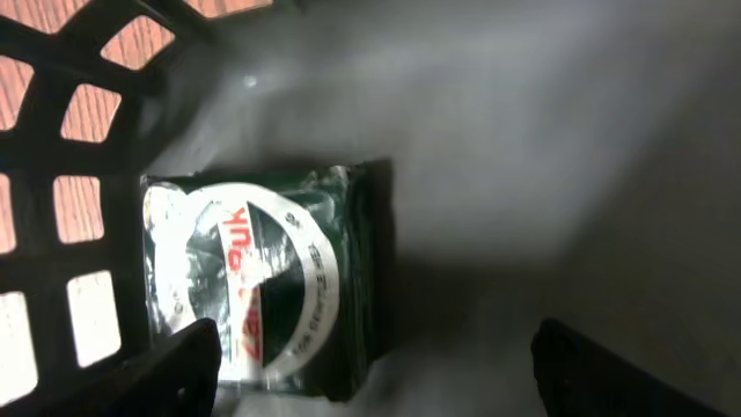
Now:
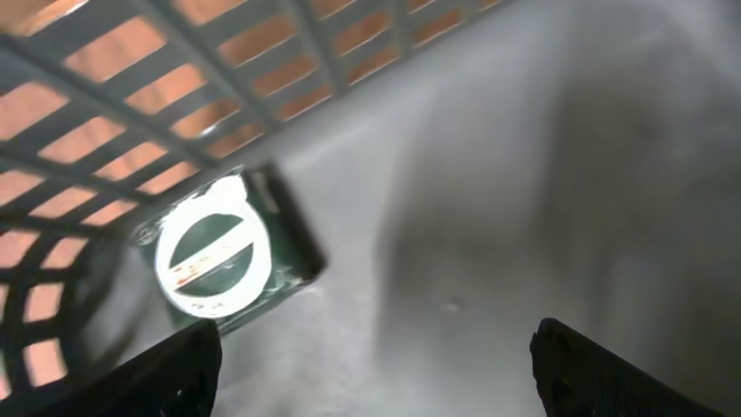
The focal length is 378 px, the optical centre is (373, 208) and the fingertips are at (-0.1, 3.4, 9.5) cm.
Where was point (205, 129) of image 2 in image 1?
out of view
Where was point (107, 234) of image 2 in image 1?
[206, 39]
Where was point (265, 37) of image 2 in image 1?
out of view
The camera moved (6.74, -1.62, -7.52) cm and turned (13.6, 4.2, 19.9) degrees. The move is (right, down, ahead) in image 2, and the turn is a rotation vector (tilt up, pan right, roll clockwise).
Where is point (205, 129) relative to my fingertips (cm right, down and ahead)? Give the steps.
In image 1: out of view, so can't triangulate
Depth: about 16.5 cm
Right of the camera = (x - centre x) * depth / focal length = (205 - 373) * 16.5 / 378 = -7.3 cm
Down from the camera = (y - centre y) * depth / focal length = (129 - 208) * 16.5 / 378 = -3.4 cm
From the fingertips = (right, down, depth) - fingertips = (-7.3, -3.4, 16.5) - (-0.1, 3.4, 9.5) = (-7.2, -6.8, 7.0) cm
If I closed now, would that point be between the fingertips? no
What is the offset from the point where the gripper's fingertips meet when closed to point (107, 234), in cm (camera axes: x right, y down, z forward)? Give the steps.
In image 1: (206, 39)
Lens distortion: small
Without the rotation = (206, 39) rotated by (-13.6, -4.2, -19.9) degrees = (150, 200)
Disparity in x = 150 - 107 = 43 px
Pixels from centre = 150 - 373 = -223 px
Depth = (focal length * move right - pixels from centre * move ahead) / disparity = (378 * 6.74 - (-223) * (-7.52)) / 43 = (2547.72 - 1676.96) / 43 = 870.76 / 43 = 20.3 cm
Right of the camera: about -14.5 cm
Down from the camera: about 1.4 cm
From the fingertips = (right, down, depth) - fingertips = (-14.5, 1.4, 20.3) - (-0.1, 3.4, 9.5) = (-14.4, -2.0, 10.8) cm
If I closed now, would that point be between the fingertips? no
